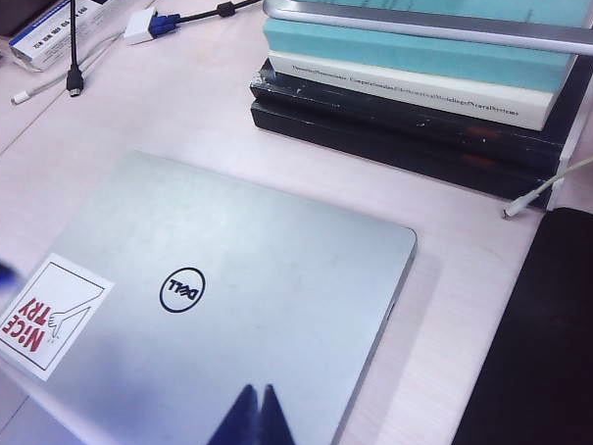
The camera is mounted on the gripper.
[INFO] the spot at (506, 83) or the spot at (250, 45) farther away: the spot at (250, 45)
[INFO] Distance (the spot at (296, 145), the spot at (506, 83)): 20.0 centimetres
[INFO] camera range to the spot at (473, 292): 32.5 centimetres
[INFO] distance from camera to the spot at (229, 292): 35.9 centimetres
